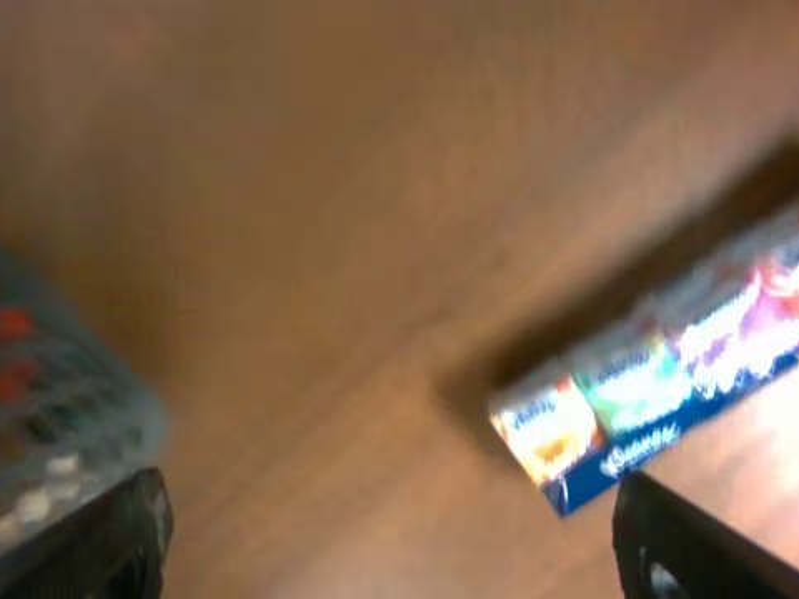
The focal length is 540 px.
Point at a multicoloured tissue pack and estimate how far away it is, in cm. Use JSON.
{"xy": [709, 338], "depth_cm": 27.6}
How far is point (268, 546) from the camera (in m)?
0.40
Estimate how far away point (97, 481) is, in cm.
30.3
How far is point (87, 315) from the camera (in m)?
0.40
